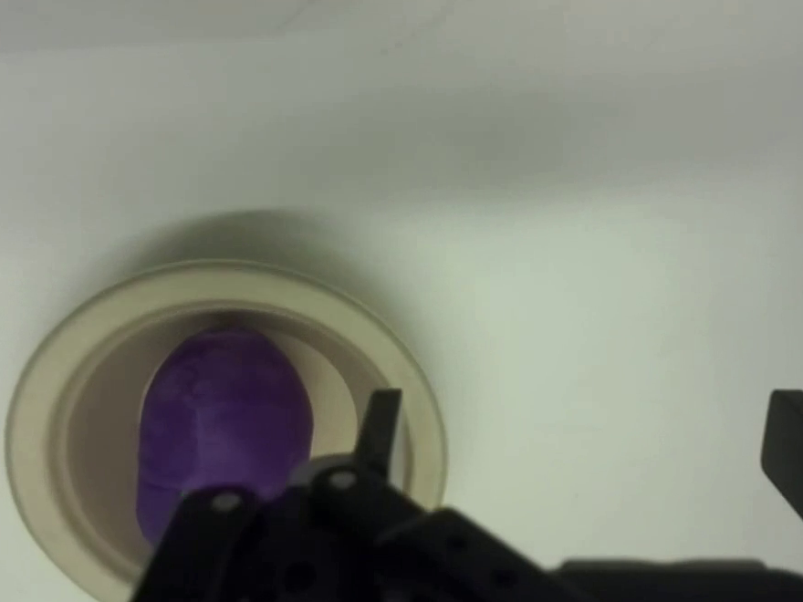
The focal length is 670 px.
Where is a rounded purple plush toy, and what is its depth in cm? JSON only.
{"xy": [222, 420], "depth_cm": 22.4}
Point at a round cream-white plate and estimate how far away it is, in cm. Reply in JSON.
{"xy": [34, 429], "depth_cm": 23.9}
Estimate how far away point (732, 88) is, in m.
0.27
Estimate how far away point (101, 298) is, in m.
0.23
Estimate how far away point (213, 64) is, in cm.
24.0
